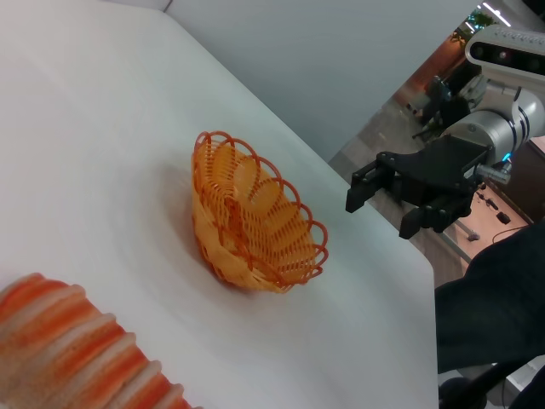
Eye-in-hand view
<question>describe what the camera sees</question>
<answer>A white table with an orange woven basket and a ridged orange-and-white object on it, and a robot arm with a black gripper at the right.</answer>
<question>distance camera the spot located at (77,349)</question>
<answer>21.5 cm</answer>
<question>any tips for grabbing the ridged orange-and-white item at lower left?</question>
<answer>Close on it gently across its sides, since it may be soft and could get crushed.</answer>
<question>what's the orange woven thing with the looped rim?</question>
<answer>a small wicker-style basket</answer>
